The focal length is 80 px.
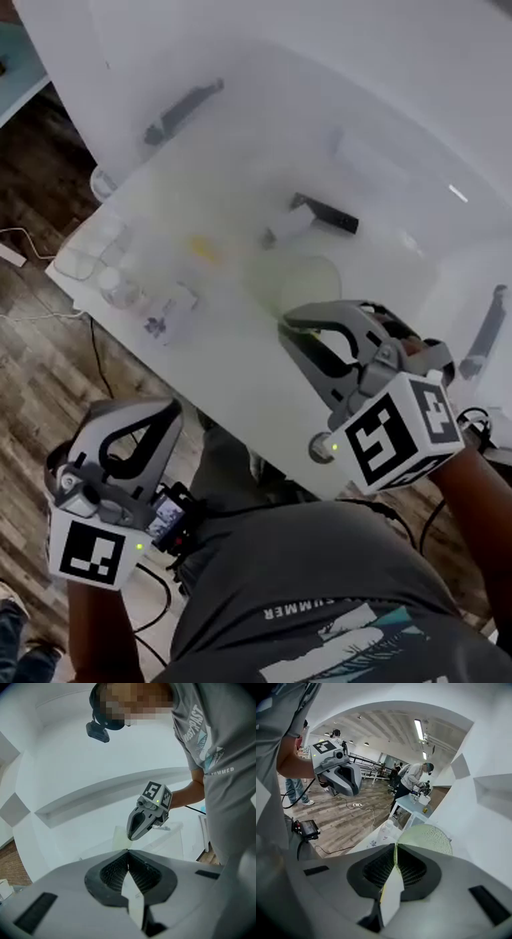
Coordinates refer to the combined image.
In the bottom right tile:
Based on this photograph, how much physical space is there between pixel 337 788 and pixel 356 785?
4.5 centimetres

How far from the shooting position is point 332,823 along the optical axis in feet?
4.238

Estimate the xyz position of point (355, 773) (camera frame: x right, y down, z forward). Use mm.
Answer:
(-70, -87, 167)

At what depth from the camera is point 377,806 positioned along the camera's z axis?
2.355 m

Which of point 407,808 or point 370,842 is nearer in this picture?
point 370,842

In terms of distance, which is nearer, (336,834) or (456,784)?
(456,784)

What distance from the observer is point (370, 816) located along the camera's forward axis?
6.082 ft

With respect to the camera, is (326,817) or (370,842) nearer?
(370,842)

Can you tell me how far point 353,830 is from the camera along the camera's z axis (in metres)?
1.359

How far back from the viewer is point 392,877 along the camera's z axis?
1.044 feet

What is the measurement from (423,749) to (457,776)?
145.99 inches

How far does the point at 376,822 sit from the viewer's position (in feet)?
5.749

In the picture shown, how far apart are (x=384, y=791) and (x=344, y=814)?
8.158 feet

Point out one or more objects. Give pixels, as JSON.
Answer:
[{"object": "dotted cup", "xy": [429, 837]}]

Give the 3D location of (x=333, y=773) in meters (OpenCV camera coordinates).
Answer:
(-0.120, -0.086, 0.153)

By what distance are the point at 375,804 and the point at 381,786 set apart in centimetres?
216.3

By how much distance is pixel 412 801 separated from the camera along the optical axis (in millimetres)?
1570

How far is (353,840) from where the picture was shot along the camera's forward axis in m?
1.207
